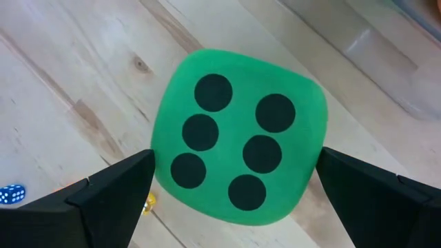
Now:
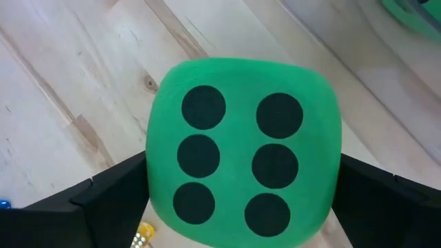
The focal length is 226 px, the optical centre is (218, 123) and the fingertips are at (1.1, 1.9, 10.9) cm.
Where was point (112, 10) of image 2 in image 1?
[100, 2]
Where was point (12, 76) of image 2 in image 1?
[14, 70]
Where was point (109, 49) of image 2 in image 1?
[100, 38]
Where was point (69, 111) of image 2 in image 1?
[69, 97]
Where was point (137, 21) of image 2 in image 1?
[124, 10]
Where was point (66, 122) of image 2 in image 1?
[67, 108]
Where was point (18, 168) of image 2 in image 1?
[28, 154]
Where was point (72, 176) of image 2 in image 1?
[76, 156]
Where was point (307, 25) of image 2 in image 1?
out of view
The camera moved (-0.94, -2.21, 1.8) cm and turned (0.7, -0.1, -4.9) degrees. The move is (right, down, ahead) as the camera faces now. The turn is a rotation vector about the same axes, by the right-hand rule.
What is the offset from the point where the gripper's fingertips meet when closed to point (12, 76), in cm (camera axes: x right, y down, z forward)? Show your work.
Match in image 1: (14, 70)
Lens distortion: small
With the camera's turn undone = (14, 70) rotated by (-0.7, 0.1, 4.9) degrees = (20, 56)
Parallax in y = 56 − 76 = -20 px
Pixels from centre = 56 − 123 = -67 px
Depth = (focal length × move down − pixels from centre × move ahead) / parallax = (226 × (-2.21) − (-67) × 1.8) / (-20) = (-499.46 − (-120.6)) / (-20) = -378.86 / (-20) = 18.9 cm
Right of the camera ≈ -17.4 cm
Down from the camera ≈ -4.0 cm
From the fingertips = (right, down, depth) − fingertips = (-17.4, -4.0, 18.9) − (1.1, 1.9, 10.9) = (-18.5, -5.9, 8.0) cm
If I closed now, would that point be between the fingertips? no
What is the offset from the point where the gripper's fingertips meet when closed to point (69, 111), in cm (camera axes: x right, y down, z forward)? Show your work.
Match in image 1: (69, 97)
Lens distortion: small
With the camera's turn undone = (69, 97) rotated by (-0.7, 0.1, 4.9) degrees = (72, 87)
Parallax in y = 87 − 111 = -24 px
Pixels from centre = 87 − 123 = -36 px
Depth = (focal length × move down − pixels from centre × move ahead) / parallax = (226 × (-2.21) − (-36) × 1.8) / (-24) = (-499.46 − (-64.8)) / (-24) = -434.66 / (-24) = 18.1 cm
Right of the camera = (x − centre x) × depth / focal length = (69 − 218) × 18.1 / 226 = -11.9 cm
Down from the camera = (y − centre y) × depth / focal length = (111 − 123) × 18.1 / 226 = -1.0 cm
From the fingertips = (right, down, depth) − fingertips = (-11.9, -1.0, 18.1) − (1.1, 1.9, 10.9) = (-13.0, -2.9, 7.2) cm
If I closed now, would that point be between the fingertips? no
